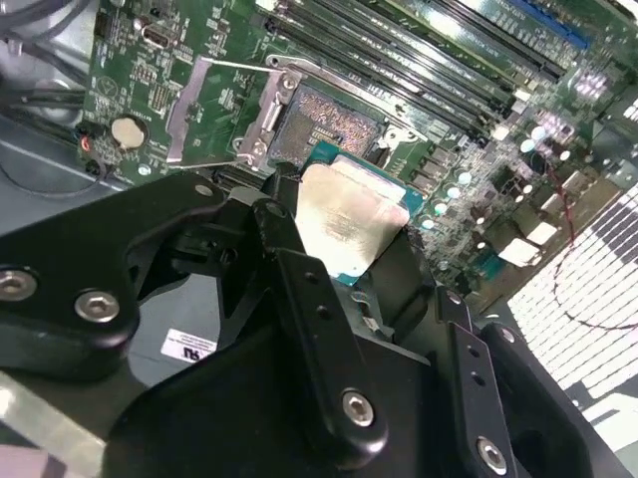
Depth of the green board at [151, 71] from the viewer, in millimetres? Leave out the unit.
230
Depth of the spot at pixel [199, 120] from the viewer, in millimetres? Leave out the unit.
247
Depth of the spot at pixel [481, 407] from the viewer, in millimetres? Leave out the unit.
76
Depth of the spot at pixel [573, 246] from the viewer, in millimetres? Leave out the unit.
246
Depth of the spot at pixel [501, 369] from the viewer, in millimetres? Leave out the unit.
103
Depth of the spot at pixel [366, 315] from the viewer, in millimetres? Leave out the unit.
295
